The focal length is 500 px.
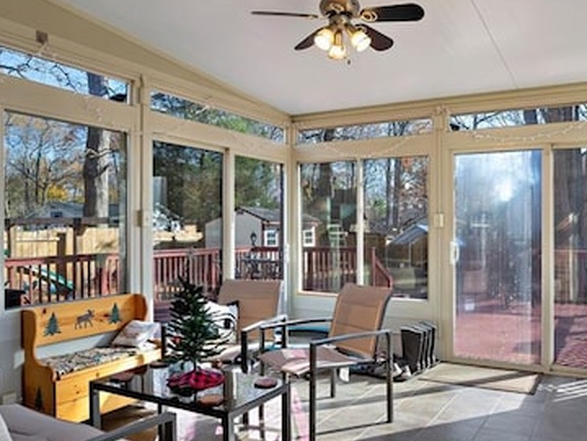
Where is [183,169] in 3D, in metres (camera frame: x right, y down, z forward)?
(-0.98, -0.47, 4.89)

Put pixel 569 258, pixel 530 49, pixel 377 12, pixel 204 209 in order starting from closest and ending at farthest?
pixel 377 12, pixel 530 49, pixel 569 258, pixel 204 209

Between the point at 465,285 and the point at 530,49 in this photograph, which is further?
the point at 465,285

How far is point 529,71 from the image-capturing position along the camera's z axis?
160 inches

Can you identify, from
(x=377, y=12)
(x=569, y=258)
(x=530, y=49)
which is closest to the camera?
(x=377, y=12)

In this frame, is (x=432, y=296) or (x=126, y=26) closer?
(x=126, y=26)

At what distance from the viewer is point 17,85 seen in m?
3.74

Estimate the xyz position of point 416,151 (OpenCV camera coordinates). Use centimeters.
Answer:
(131, -73, 516)

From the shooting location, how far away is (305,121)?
19.5 ft

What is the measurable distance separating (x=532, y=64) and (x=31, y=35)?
12.2ft

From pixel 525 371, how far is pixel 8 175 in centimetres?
447

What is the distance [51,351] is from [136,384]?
1.31m

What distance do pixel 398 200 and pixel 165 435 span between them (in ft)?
12.5

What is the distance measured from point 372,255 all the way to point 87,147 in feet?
9.65

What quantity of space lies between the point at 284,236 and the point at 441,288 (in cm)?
196

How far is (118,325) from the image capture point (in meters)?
4.25

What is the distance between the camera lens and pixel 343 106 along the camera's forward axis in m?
5.52

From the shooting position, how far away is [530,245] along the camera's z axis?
455 centimetres

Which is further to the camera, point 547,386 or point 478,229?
point 478,229

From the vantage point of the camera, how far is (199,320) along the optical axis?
9.68ft

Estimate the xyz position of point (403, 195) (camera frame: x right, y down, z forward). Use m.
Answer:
(1.20, -0.27, 5.31)

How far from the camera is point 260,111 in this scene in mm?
5600

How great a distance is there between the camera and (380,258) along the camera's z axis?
18.0 ft
